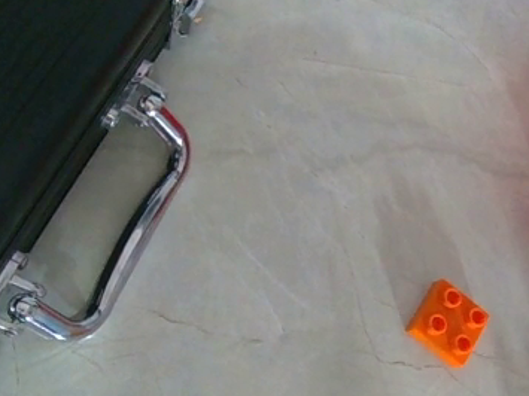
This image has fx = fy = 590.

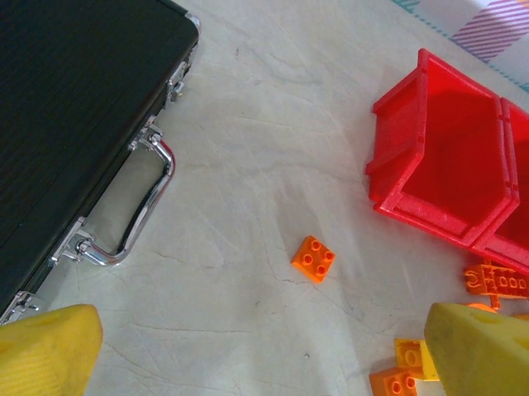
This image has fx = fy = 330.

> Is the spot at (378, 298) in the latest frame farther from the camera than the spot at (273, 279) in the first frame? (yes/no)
yes
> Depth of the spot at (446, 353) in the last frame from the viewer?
84 mm
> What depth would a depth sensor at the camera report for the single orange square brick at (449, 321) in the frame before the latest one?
272 mm
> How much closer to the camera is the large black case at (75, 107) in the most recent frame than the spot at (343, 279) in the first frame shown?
74 mm
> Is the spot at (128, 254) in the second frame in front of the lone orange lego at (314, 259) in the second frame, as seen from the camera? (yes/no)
yes
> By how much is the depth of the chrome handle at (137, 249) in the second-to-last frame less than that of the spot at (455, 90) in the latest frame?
116 mm
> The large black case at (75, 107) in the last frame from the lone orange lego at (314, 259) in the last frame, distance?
218 mm
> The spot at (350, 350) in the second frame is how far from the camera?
286 mm
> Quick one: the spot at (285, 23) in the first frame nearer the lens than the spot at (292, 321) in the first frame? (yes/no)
no
